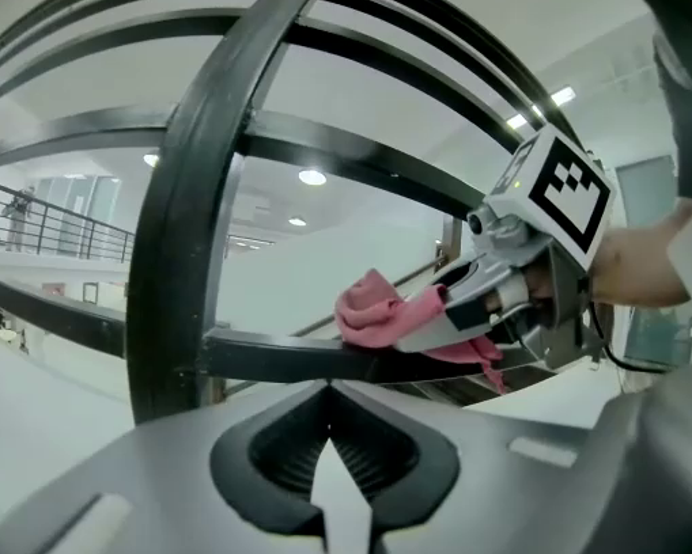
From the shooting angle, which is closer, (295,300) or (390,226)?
(295,300)

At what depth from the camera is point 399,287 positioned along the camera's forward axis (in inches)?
67.18

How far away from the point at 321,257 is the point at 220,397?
130.6 cm

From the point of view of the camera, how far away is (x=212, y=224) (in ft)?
0.417

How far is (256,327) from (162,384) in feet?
4.626

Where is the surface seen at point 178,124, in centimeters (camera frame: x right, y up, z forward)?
(-12.0, 11.5, 10.2)

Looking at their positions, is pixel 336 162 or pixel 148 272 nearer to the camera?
pixel 148 272

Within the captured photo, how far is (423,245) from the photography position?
72.93 inches

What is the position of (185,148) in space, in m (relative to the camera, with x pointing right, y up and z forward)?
(-0.109, 0.092, 0.105)

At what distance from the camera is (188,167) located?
4.17 inches

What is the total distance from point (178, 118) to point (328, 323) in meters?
1.478

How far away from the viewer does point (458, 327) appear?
0.421ft

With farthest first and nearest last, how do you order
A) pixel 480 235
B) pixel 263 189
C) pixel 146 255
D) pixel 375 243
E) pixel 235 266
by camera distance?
pixel 263 189 → pixel 375 243 → pixel 235 266 → pixel 480 235 → pixel 146 255

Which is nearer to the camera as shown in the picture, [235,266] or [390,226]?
[235,266]

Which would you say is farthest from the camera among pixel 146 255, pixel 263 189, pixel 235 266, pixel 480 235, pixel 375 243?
pixel 263 189

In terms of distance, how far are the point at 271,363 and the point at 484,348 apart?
0.168m

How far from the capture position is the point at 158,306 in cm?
10.1

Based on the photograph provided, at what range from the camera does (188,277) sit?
110 millimetres

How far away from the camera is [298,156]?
0.513 ft

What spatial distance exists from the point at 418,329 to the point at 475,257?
8.6 cm

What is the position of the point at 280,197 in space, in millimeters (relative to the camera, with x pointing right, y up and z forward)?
(-1912, 2392, 5708)

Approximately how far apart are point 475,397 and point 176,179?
1512 millimetres

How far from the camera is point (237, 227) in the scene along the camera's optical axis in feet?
19.660
